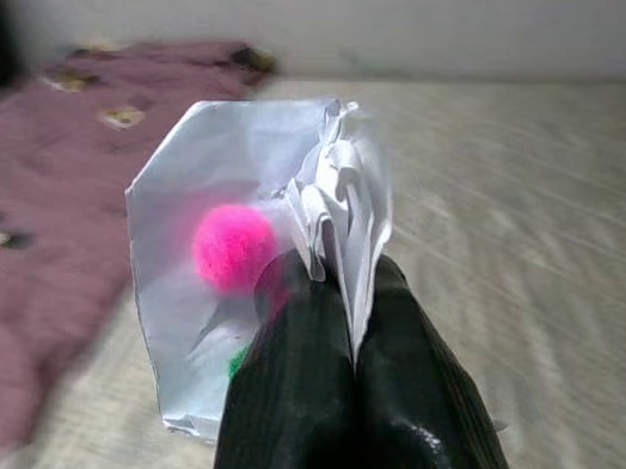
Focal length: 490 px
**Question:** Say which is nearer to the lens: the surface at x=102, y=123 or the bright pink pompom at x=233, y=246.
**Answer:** The bright pink pompom at x=233, y=246

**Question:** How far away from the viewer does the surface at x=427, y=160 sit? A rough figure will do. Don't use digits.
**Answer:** Ninety-one centimetres

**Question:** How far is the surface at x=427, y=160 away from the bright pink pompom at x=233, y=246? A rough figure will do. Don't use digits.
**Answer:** Eighty-five centimetres

